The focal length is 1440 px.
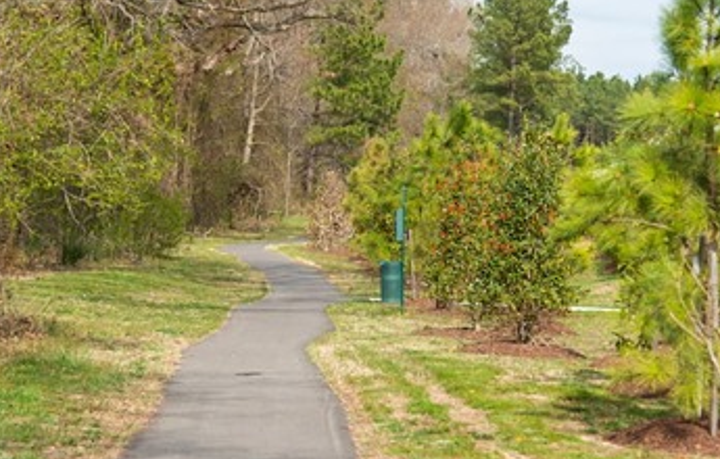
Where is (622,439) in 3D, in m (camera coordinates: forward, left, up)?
(15.19, -2.75, -2.20)

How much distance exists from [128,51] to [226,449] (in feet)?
38.9

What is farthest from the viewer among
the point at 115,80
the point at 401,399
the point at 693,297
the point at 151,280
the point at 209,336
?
the point at 151,280

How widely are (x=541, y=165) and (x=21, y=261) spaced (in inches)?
600

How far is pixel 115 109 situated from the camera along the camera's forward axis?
2181 cm

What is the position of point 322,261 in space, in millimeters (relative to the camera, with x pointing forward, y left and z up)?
(53354, 1393, -1199)

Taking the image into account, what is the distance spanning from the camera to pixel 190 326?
26.7 metres

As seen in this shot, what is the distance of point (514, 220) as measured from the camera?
24814mm

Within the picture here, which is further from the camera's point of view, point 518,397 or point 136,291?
point 136,291

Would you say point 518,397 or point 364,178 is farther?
point 364,178

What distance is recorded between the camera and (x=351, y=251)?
189 ft

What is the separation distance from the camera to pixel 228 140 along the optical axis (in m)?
62.1

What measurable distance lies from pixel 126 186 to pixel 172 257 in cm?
2617

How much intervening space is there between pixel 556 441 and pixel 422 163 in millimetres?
21120

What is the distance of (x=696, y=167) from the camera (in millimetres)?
14222

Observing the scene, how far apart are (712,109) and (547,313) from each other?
12284 millimetres

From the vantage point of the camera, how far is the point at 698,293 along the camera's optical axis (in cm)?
1425

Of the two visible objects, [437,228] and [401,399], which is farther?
[437,228]

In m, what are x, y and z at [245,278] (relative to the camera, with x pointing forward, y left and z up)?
(42.30, 3.38, -1.44)

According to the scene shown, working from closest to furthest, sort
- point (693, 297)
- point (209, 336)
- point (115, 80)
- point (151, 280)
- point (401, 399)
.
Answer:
point (693, 297), point (401, 399), point (115, 80), point (209, 336), point (151, 280)

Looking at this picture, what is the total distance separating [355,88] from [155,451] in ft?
194

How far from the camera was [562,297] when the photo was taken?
2454 cm

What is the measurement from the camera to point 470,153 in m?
35.0
